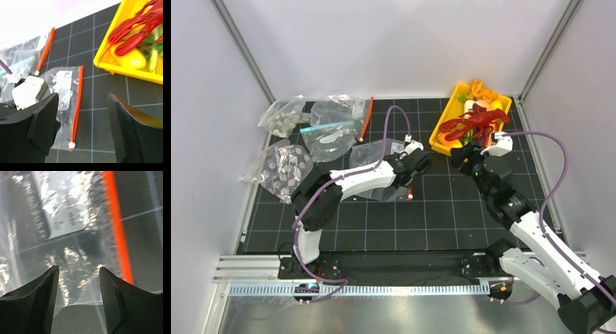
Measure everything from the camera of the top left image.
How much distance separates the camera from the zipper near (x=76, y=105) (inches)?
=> The depth is 16.3in.
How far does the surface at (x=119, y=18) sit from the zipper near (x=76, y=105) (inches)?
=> Somewhere around 11.8in.
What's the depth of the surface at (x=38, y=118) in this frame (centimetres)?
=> 8.9cm, roughly.
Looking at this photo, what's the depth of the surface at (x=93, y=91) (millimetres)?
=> Maybe 410mm.
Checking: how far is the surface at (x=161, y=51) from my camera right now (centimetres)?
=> Its depth is about 33.8cm.
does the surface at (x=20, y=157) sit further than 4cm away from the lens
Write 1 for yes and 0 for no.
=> 1
